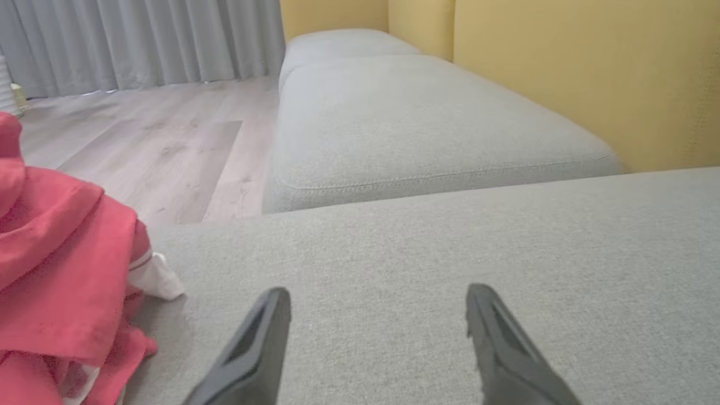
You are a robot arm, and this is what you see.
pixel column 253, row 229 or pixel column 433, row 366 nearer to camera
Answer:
Going with pixel column 433, row 366.
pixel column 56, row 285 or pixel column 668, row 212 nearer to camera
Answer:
Going with pixel column 56, row 285.
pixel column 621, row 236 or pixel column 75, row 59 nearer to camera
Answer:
Going with pixel column 621, row 236.
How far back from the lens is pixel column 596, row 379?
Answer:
That's 22.5 cm.
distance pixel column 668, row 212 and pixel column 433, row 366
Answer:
The distance is about 28.5 cm.
